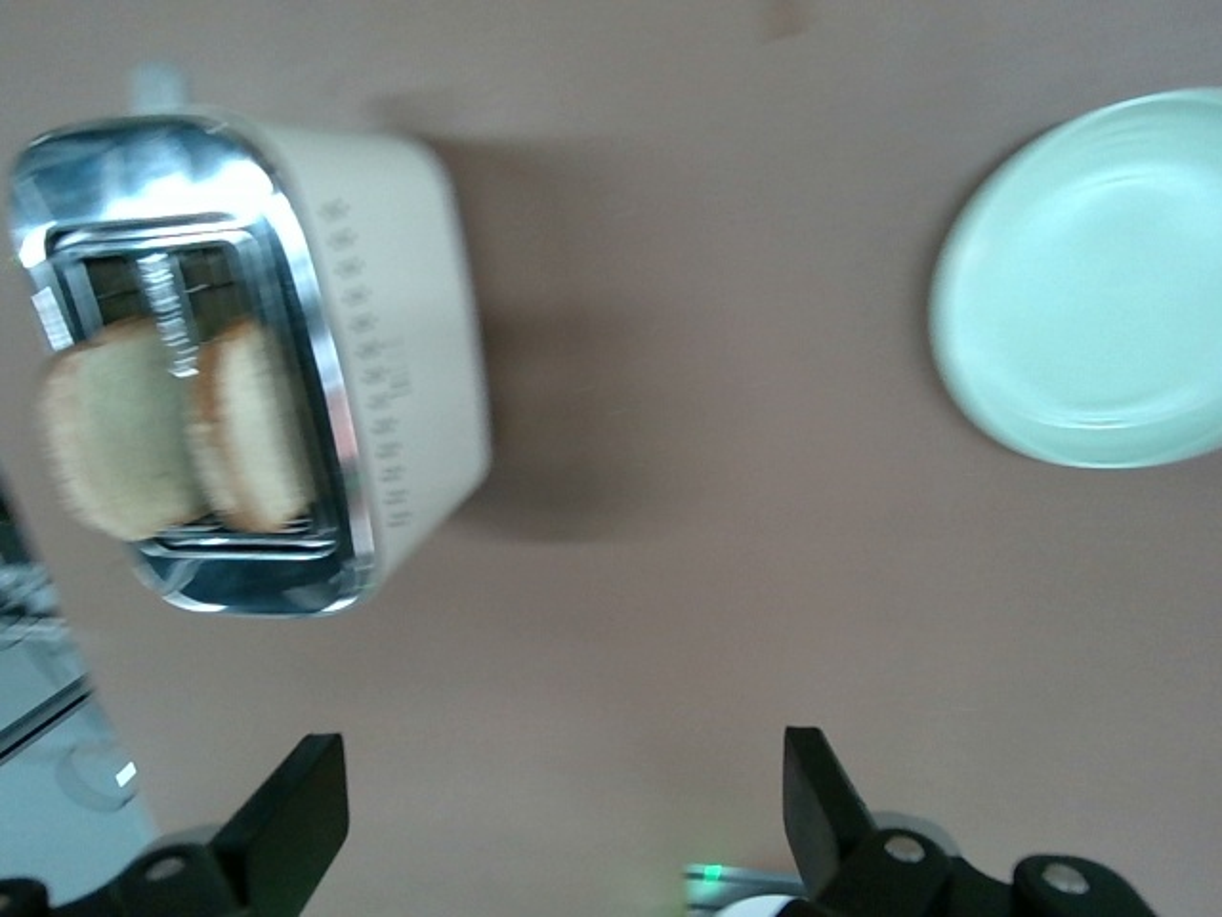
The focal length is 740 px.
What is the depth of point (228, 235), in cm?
31.9
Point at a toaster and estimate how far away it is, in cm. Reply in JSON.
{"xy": [193, 218], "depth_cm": 31.8}
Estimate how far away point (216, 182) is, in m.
0.310
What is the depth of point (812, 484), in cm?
49.6
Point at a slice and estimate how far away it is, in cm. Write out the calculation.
Position in the image: (111, 405)
Edges: (99, 335), (140, 538)
Span in pixels = √((140 − 99)² + (538 − 335)²) = 207 px
Physical span ≈ 9.7 cm
Depth = focal length × physical span / span in pixels = 740 × 9.7 / 207 = 34.7 cm
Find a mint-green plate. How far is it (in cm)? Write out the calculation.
Position in the image: (1075, 316)
Edges: (1075, 121), (1075, 465)
Span in pixels = 465 − 121 = 344 px
Physical span ≈ 19.0 cm
Depth = focal length × physical span / span in pixels = 740 × 19.0 / 344 = 40.9 cm
